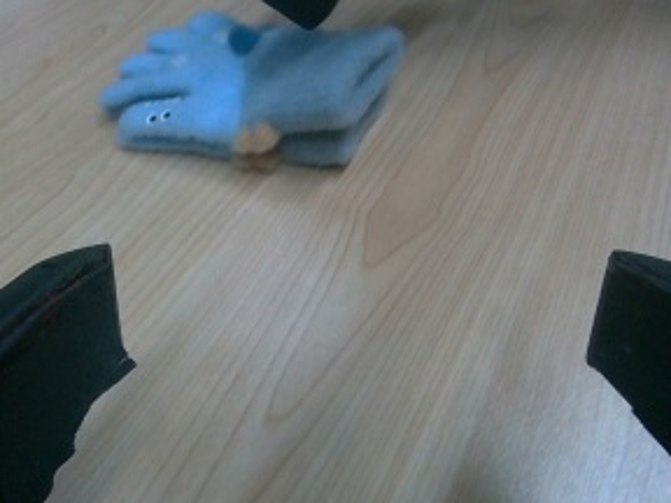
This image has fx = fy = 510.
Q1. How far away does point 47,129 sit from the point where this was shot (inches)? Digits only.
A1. 9.0

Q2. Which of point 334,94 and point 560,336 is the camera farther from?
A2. point 334,94

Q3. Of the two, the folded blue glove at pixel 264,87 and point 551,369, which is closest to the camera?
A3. point 551,369

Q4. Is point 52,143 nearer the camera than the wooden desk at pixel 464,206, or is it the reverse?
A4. wooden desk at pixel 464,206

